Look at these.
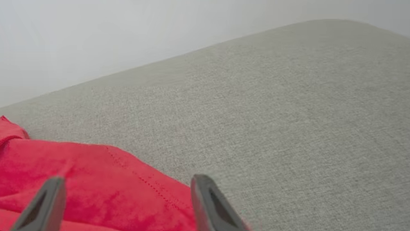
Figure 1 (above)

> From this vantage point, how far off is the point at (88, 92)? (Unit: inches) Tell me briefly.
Depth: 15.1 inches.
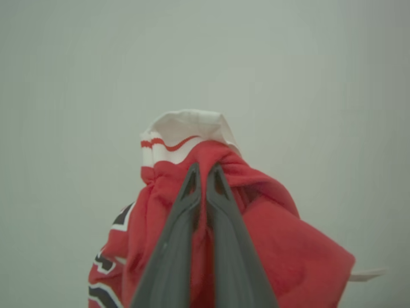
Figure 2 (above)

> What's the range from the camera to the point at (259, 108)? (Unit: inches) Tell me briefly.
It's roughly 19.4 inches from the lens.
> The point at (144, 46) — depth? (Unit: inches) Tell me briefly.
Its depth is about 17.6 inches.
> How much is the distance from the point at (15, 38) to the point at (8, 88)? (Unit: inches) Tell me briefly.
Around 4.1 inches, point to point.
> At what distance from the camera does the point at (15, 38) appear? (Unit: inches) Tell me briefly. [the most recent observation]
About 15.7 inches.
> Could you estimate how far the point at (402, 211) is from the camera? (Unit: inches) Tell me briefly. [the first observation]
Estimated at 7.3 inches.
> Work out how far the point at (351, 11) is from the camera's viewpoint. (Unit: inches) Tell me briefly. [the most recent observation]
It's about 19.8 inches away.
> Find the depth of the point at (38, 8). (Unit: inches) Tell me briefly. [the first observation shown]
21.4 inches, roughly.
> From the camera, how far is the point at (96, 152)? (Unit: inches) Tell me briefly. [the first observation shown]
Roughly 8.4 inches.
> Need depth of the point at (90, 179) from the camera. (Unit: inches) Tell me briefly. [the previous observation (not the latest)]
It's roughly 7.6 inches from the lens.
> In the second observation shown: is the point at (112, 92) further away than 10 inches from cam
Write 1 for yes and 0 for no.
1
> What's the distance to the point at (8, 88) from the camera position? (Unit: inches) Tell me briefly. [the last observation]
The camera is 15.6 inches from the point at (8, 88).
